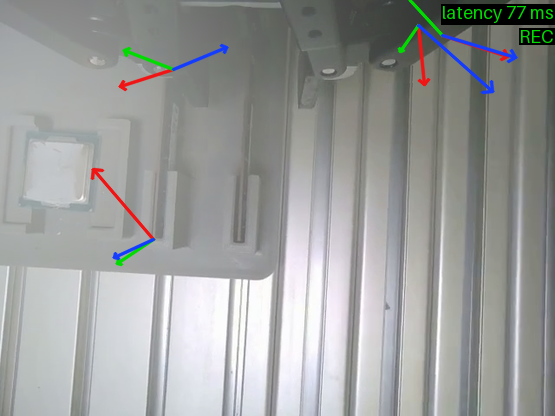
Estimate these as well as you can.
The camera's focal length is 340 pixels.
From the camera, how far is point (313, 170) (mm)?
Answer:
180 millimetres
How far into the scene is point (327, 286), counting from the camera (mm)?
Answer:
177 millimetres
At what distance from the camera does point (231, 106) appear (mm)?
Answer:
173 millimetres
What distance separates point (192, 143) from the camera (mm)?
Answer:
171 millimetres
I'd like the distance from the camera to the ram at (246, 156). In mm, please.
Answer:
167 millimetres
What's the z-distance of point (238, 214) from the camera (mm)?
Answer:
153 millimetres
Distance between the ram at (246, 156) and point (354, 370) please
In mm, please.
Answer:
122 millimetres
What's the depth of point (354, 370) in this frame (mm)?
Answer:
174 millimetres
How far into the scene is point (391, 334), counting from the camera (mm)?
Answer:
175 millimetres
